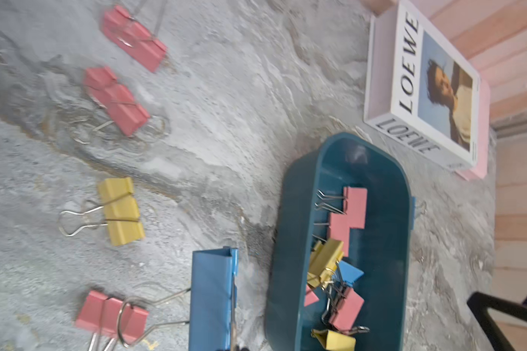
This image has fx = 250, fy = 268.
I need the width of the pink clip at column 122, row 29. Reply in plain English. Measured across, the pink clip at column 122, row 29 comes to 2.7 centimetres.
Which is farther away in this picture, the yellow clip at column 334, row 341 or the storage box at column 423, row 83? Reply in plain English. Out of the yellow clip at column 334, row 341 and the storage box at column 423, row 83, the one further from the camera is the storage box.
